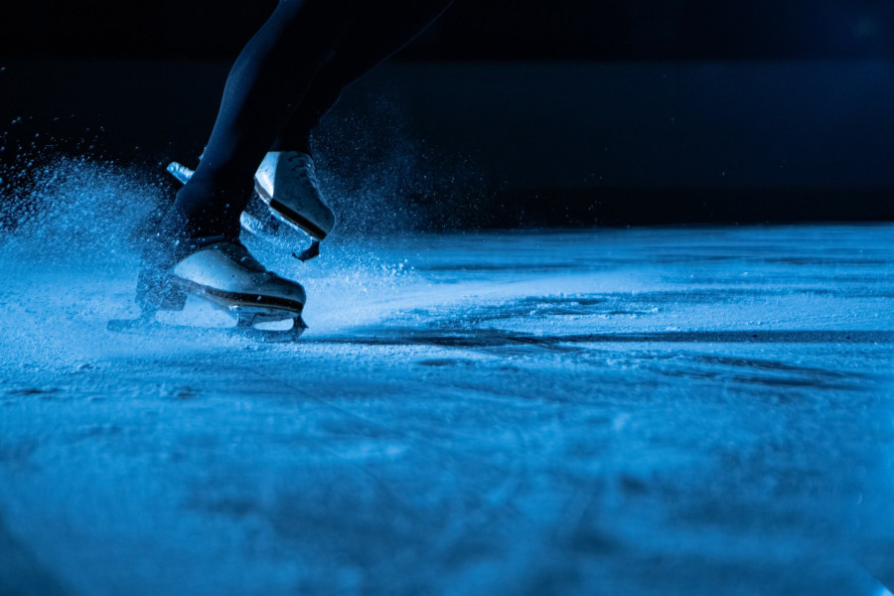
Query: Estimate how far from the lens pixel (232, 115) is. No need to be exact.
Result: 2.0 metres.
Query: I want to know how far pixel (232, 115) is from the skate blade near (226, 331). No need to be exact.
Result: 0.3 metres.
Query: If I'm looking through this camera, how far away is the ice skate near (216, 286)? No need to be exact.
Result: 1.9 metres.
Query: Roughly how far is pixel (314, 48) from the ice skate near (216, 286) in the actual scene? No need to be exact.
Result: 0.4 metres.
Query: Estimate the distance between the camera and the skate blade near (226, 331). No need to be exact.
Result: 2.0 metres.
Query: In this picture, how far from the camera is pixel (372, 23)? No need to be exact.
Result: 2.2 metres.
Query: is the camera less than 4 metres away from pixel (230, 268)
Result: Yes.
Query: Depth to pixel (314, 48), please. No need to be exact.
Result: 2.0 metres.
